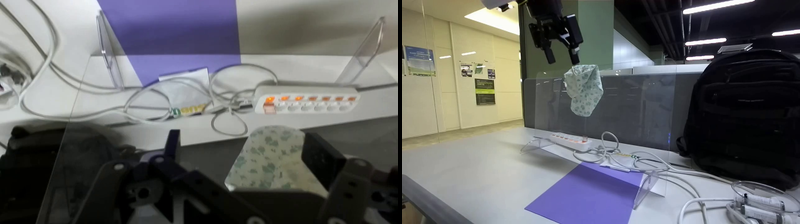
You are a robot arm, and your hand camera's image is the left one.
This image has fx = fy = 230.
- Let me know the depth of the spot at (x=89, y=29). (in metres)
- 0.470 metres
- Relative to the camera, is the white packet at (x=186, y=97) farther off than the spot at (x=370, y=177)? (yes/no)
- yes
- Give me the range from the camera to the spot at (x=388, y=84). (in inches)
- 27.0 inches
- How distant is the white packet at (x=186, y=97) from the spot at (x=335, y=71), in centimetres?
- 41.5 centimetres
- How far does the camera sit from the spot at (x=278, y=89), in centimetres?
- 61.6 centimetres
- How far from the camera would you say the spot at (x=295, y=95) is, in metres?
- 0.617 metres
